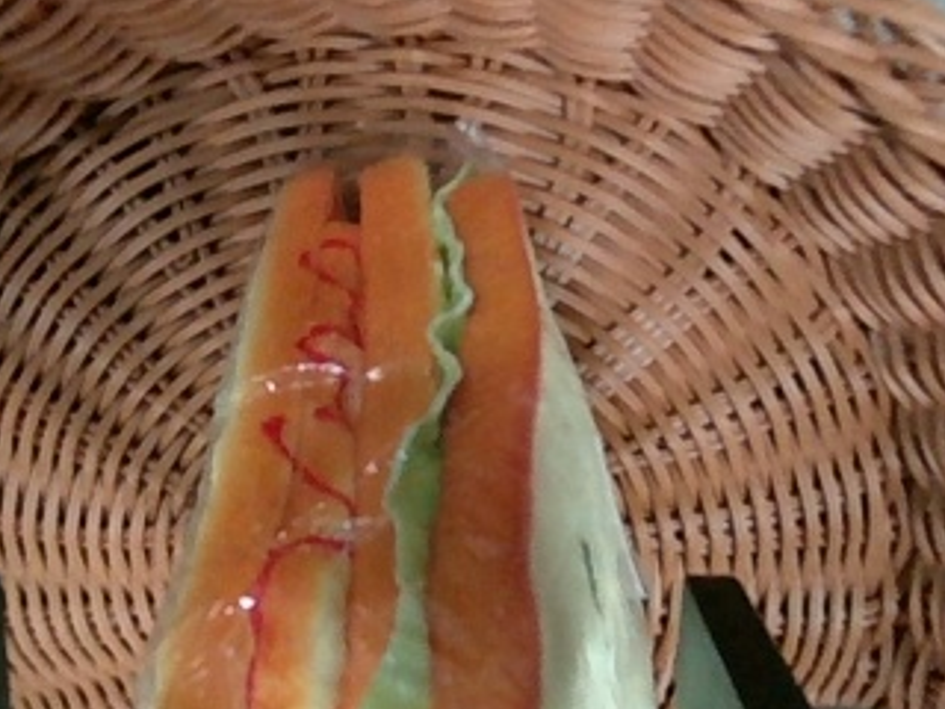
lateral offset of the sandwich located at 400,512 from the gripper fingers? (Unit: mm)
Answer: 7 to the right
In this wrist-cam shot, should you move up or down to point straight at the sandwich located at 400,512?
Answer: up
